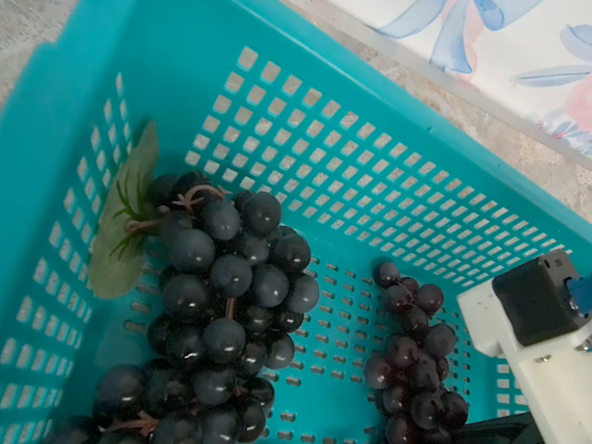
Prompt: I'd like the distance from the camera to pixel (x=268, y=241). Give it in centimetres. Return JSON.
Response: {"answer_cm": 21}

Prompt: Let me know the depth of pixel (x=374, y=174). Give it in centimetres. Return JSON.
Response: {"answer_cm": 22}

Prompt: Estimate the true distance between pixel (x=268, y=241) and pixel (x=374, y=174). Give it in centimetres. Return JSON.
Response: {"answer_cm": 7}

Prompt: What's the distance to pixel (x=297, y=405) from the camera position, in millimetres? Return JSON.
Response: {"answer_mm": 234}

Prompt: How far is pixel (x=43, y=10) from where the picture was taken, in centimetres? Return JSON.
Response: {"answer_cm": 23}

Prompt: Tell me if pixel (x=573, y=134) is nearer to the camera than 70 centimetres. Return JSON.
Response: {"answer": true}

